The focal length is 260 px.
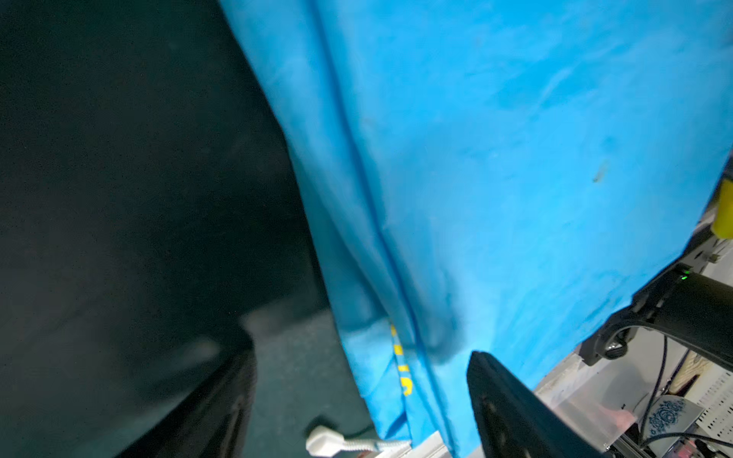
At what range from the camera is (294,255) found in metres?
0.088

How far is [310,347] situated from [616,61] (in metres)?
0.151

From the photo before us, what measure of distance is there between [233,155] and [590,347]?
0.320 meters

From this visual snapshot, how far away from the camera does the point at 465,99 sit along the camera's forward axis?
72mm

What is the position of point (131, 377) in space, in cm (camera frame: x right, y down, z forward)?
(-7.3, 4.6, 8.1)

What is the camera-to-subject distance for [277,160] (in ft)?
0.242

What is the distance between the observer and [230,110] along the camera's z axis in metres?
0.065

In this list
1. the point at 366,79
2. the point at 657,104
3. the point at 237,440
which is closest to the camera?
the point at 366,79

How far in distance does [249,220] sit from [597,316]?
23.7 centimetres

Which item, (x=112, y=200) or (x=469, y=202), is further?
(x=469, y=202)

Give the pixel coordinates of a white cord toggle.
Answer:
(325, 439)

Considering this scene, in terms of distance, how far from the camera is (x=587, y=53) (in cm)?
8.3

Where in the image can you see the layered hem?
[397,316]

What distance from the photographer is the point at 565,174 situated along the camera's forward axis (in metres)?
0.101

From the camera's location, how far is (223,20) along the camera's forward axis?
0.059 meters

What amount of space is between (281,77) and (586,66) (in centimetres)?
9.9

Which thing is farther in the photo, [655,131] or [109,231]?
[655,131]

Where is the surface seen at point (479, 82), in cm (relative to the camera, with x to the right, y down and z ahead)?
(3.3, -3.7, 7.2)

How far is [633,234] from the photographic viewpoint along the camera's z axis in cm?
14.9
